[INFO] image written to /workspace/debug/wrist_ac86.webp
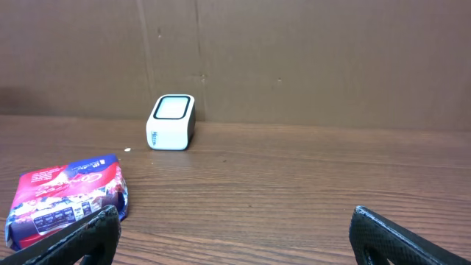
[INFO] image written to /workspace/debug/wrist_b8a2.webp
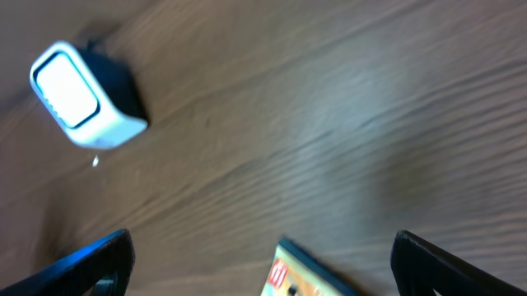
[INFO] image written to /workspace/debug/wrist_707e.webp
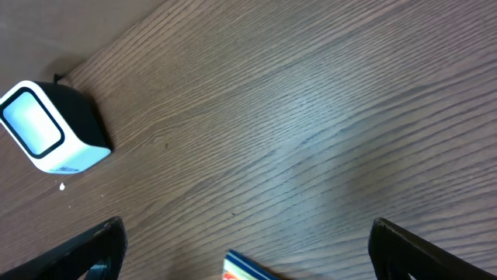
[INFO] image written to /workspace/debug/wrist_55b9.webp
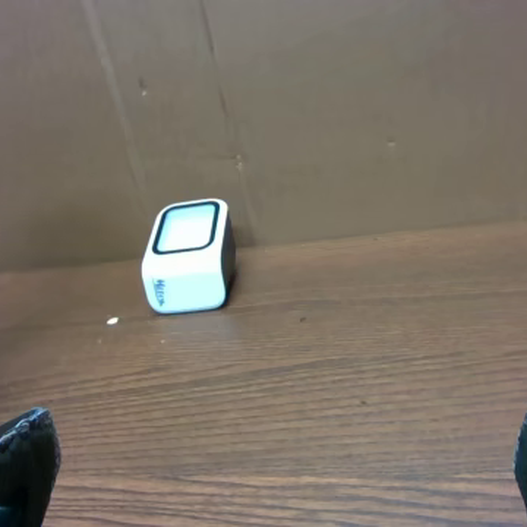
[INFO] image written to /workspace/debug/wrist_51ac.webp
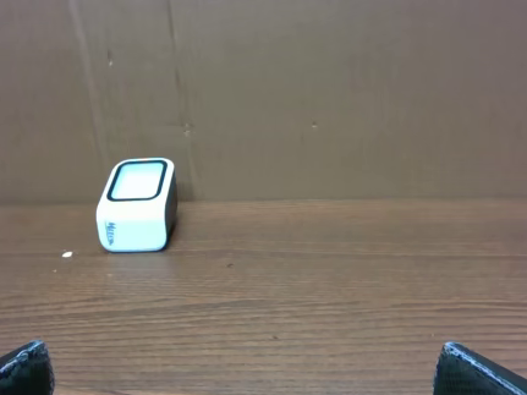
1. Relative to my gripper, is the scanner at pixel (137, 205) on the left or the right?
left
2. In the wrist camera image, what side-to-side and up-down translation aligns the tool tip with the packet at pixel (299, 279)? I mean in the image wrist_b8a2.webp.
0.042 meters to the right and 0.186 meters down
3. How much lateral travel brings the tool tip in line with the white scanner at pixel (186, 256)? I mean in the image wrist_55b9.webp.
0.107 meters to the left
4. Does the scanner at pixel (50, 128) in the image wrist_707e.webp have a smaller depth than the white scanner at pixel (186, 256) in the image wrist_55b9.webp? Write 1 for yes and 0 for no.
1
